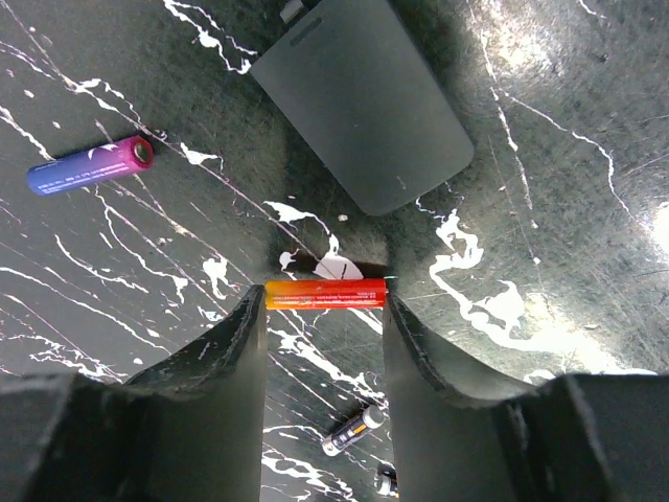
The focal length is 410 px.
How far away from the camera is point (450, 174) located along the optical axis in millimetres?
115

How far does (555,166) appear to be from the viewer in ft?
0.382

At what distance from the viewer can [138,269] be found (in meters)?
0.163

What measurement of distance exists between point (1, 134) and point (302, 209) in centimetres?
10.3

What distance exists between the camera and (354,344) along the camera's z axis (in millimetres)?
173

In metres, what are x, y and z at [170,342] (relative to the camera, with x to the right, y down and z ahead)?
(-0.078, 0.040, 0.189)

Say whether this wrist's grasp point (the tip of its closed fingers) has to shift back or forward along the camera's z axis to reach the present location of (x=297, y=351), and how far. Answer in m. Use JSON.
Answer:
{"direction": "back", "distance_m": 0.055}

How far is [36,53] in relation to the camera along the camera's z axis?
117mm

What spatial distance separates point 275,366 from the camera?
0.280ft

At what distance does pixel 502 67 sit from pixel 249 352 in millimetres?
94

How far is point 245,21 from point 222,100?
0.023 metres

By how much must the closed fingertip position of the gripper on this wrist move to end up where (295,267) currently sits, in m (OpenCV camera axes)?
(-0.014, -0.015, 0.003)

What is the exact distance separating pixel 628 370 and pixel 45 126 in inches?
9.05

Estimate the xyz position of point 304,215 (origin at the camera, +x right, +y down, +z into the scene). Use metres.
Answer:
(-0.011, -0.013, 0.138)

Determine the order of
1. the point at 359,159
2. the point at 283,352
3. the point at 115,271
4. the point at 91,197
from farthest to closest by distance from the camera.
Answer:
the point at 115,271
the point at 91,197
the point at 359,159
the point at 283,352

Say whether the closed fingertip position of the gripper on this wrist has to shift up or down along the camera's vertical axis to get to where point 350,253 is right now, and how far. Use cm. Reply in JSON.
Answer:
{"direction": "up", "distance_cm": 2.0}

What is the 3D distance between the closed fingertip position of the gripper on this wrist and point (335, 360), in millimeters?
41

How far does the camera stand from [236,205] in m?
0.139

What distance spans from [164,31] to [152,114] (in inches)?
0.97

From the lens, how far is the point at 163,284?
0.547 feet

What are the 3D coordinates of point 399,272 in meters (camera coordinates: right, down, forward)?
(0.022, 0.006, 0.147)

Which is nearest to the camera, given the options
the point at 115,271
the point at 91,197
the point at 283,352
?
the point at 283,352

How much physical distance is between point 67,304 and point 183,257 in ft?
0.235

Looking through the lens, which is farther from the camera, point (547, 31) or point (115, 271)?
point (115, 271)

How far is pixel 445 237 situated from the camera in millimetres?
136

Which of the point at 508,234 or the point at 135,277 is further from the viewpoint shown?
the point at 135,277

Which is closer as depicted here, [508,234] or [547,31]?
[547,31]
